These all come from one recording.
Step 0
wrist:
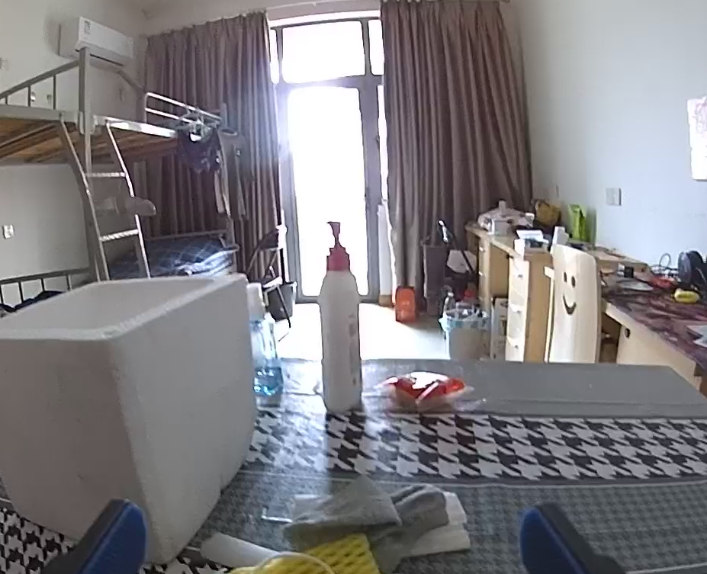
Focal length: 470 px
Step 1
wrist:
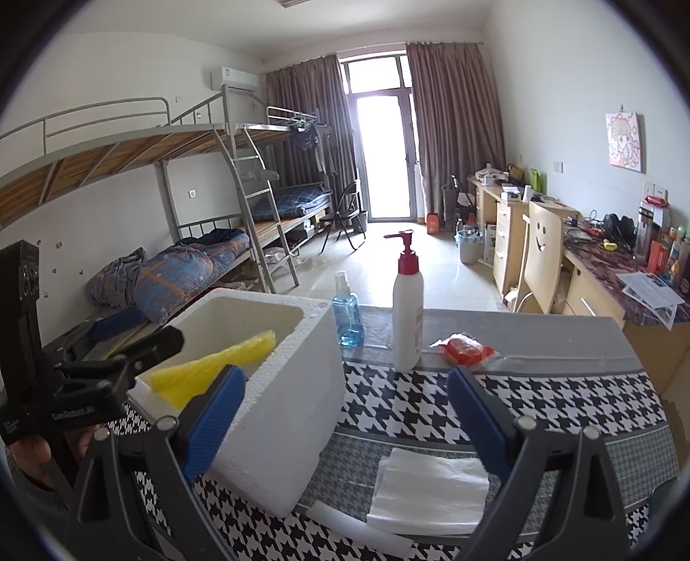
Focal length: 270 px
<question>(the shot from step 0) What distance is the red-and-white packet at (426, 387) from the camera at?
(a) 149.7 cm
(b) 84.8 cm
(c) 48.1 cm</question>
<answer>c</answer>
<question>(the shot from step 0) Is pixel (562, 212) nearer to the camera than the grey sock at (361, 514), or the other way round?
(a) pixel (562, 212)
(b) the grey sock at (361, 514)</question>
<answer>b</answer>
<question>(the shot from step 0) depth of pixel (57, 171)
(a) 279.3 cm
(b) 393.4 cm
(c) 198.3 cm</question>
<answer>a</answer>
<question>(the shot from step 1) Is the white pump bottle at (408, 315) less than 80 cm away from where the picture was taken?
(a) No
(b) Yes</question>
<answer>b</answer>
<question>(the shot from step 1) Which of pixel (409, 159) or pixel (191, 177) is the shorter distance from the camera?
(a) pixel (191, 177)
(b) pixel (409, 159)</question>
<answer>a</answer>
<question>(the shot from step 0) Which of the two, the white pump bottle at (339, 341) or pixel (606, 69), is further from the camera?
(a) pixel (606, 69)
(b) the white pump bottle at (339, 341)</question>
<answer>a</answer>
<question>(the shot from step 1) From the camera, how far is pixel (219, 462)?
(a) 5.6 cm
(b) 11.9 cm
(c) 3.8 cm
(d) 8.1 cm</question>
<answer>b</answer>
